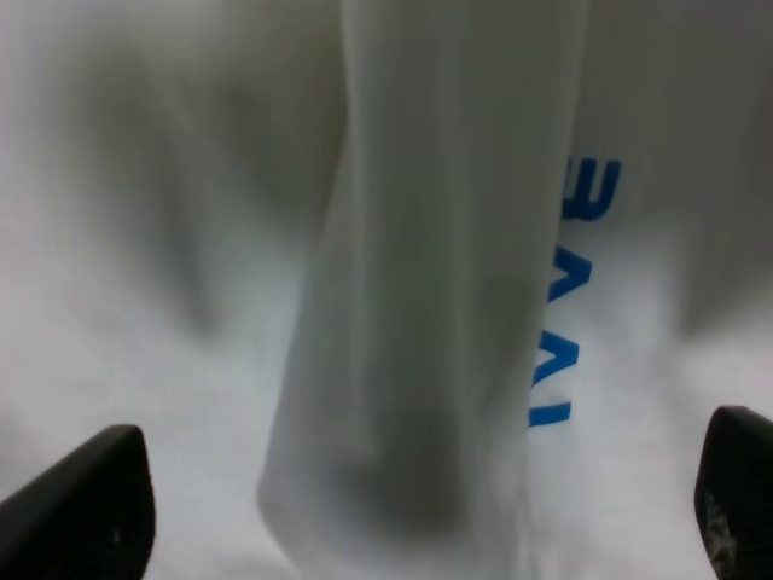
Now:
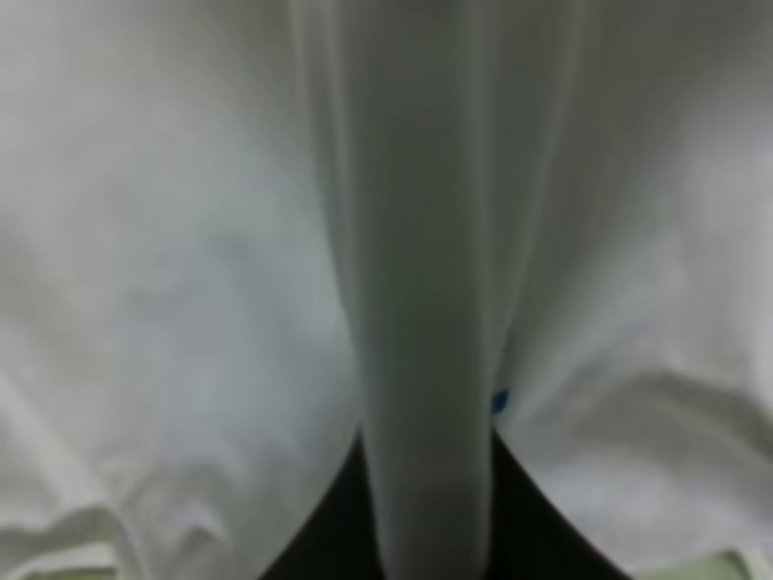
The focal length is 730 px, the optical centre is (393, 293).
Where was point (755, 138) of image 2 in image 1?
out of view
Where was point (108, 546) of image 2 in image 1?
out of view
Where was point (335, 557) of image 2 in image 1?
on the gripper
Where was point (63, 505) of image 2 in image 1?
out of view
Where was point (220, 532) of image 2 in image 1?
out of view
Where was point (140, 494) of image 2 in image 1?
out of view
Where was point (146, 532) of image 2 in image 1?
out of view
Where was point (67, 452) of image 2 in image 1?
out of view
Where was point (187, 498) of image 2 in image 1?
out of view
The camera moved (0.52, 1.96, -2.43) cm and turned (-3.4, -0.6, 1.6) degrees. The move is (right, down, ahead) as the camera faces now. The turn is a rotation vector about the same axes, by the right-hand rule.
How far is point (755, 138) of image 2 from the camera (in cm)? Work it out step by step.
Same point in image 1: out of view, so can't triangulate
Estimated depth ≈ 14.9 cm
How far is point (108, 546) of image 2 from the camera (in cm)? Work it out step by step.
Same point in image 1: out of view, so can't triangulate
Estimated depth ≈ 20.3 cm
